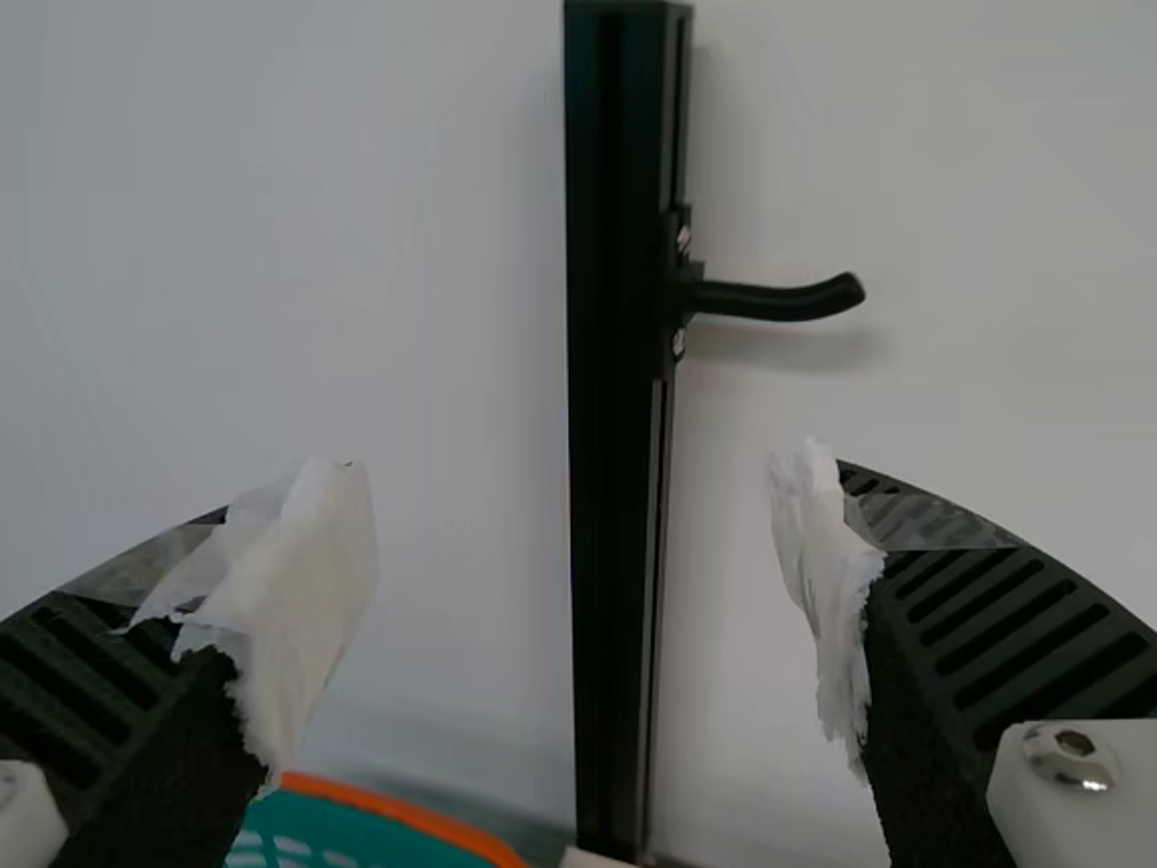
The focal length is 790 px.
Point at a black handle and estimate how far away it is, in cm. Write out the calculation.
Location: (824, 300)
Opposite edges: (685, 305), (864, 295)
Size in pixels = sqrt((864 - 685)^2 + (305 - 295)^2) = 179 px
Real size: about 7.5 cm
Distance from the camera = focal length * real size / size in pixels = 790 * 7.5 / 179 = 33.1 cm
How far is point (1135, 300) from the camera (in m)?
0.323
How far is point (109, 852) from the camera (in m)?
0.071
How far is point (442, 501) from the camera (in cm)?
47.6
